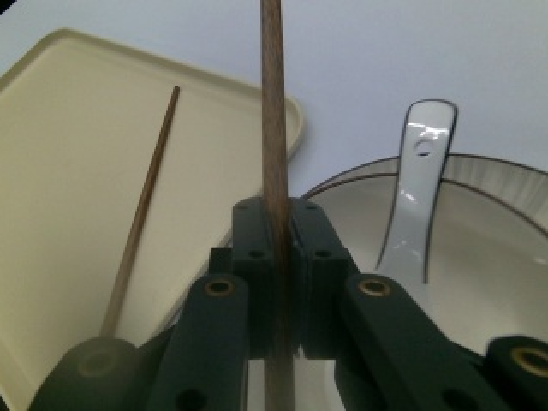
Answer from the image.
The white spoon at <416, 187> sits 5.6 inches from the camera.
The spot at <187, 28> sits 14.5 inches from the camera.
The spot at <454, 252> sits 5.6 inches from the camera.
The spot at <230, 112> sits 11.3 inches from the camera.
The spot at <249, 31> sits 13.2 inches from the camera.
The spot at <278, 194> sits 4.3 inches from the camera.
